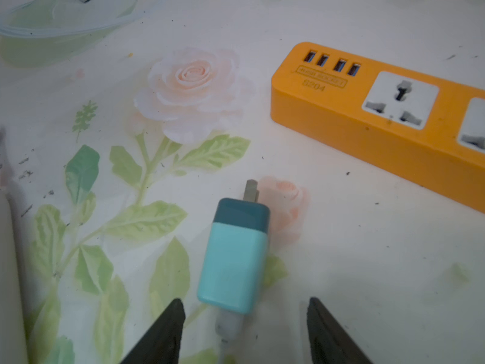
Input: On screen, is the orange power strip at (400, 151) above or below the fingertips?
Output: Above
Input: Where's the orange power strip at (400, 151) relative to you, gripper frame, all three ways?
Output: Right: 91 millimetres; up: 53 millimetres; forward: 55 millimetres
